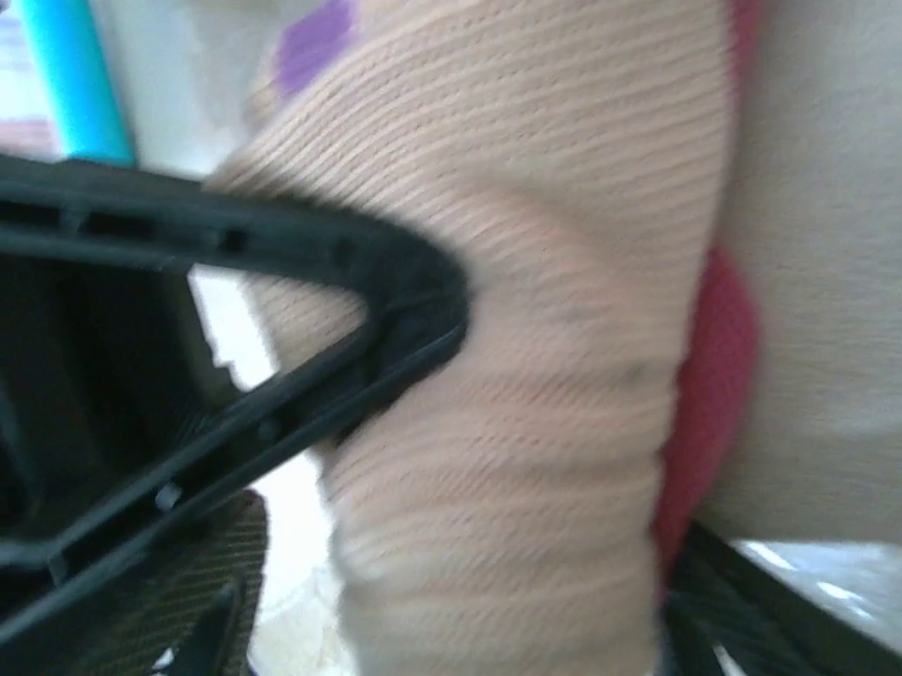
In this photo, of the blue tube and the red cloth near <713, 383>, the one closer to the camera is the red cloth.
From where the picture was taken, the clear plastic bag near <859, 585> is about 7.1 cm away.
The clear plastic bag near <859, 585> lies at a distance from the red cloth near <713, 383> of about 3.2 cm.
